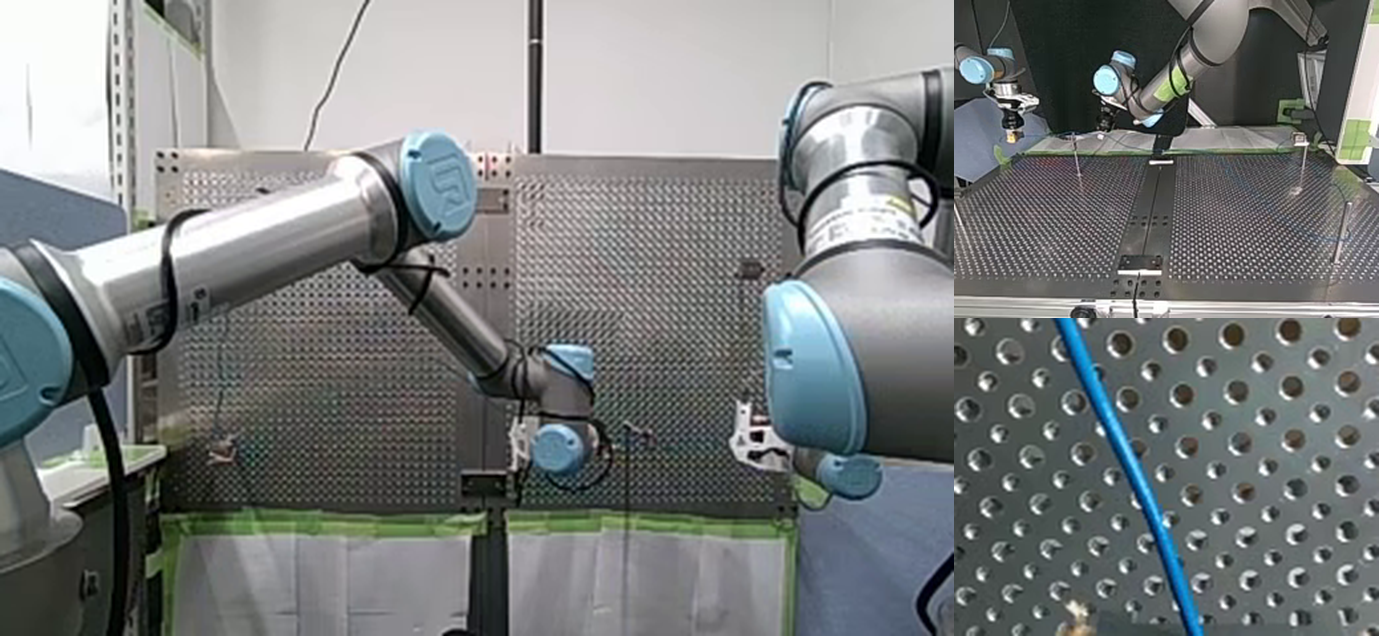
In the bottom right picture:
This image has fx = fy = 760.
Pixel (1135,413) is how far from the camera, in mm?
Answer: It's about 289 mm away.
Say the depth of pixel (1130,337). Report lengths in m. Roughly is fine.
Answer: Looks like 0.28 m.
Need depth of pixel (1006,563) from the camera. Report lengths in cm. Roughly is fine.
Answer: Depth: 32 cm.
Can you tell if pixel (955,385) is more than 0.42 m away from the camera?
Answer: Nope
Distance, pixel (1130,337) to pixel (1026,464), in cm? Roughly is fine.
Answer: It's about 7 cm.
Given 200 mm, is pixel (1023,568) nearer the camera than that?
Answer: Nope
